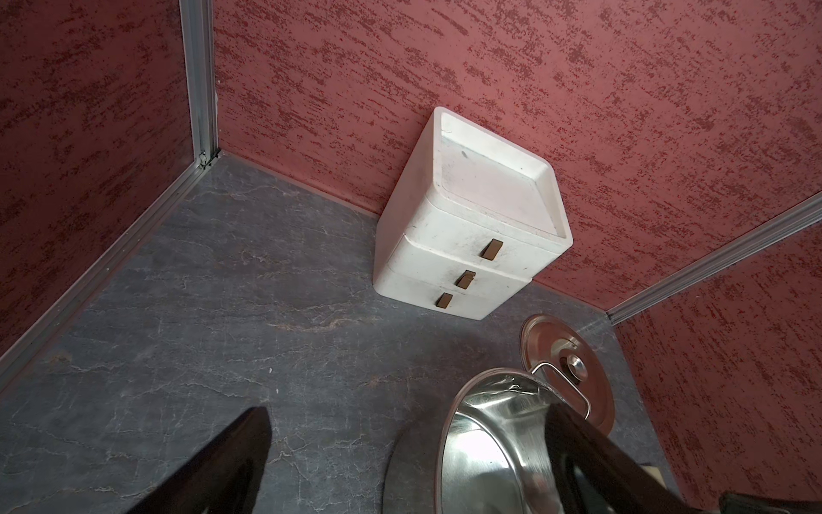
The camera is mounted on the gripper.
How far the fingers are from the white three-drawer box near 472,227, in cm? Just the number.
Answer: 36.7
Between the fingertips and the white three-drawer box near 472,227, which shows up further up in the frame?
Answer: the white three-drawer box near 472,227
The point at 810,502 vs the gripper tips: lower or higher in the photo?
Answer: lower
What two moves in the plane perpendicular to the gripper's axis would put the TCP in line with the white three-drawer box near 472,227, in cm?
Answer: right 9.8, down 7.5
